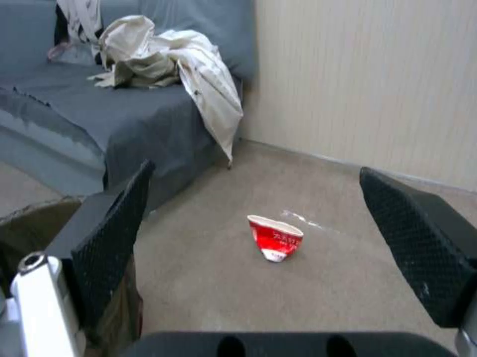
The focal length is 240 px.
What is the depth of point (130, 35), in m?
1.12
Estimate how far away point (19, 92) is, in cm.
87.7
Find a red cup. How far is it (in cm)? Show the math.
Position in the image: (277, 238)
Edges: (253, 235), (298, 247)
Apparent size = √((298 − 253)² + (247 − 235)²) = 47 px
Physical size ≈ 13.0 cm
Depth = focal length × physical size ÷ apparent size = 240 × 13.0 ÷ 47 = 66.4 cm
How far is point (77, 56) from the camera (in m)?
1.47
